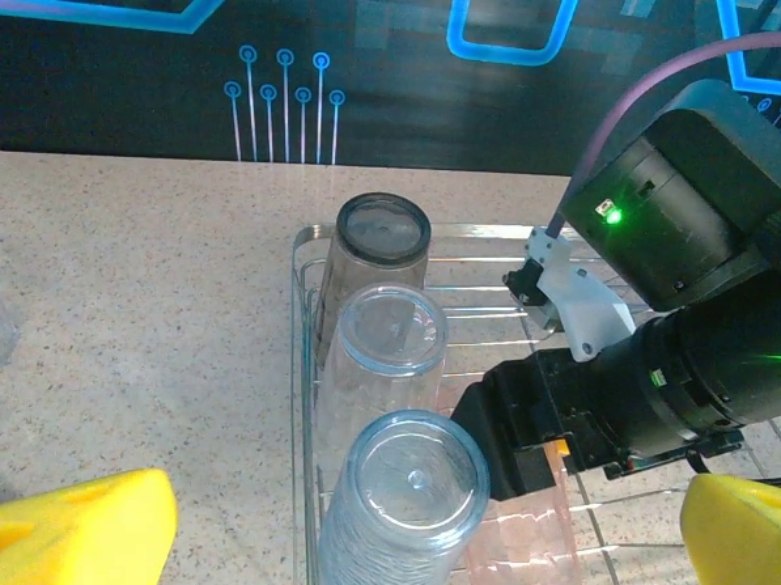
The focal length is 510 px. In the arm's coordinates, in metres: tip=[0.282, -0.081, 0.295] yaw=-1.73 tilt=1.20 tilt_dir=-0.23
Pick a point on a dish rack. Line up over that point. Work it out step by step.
Dish rack: at (641, 583)
Spot straight below the gripper: below the image
Offset right in the image ≈ 0.218 m
Offset up in the image ≈ 0.064 m
Image right, in the arm's axes = (cos(yaw), sin(yaw)) = (cos(-1.73), sin(-1.73)) = (-0.159, -0.987)
Image up, in the arm's axes = (-sin(yaw), cos(yaw)) = (0.987, -0.159)
Move = offset right × image right + offset up × image up = 0.218 × (-0.159, -0.987) + 0.064 × (0.987, -0.159) = (0.029, -0.225) m
Goal = tip + move = (0.282, -0.081) + (0.029, -0.225) = (0.311, -0.306) m
Distance to move = √(0.029² + (-0.225)²) = 0.227 m
Lined up before the move (within 0.02 m)? 0.227 ≥ 0.02, so no
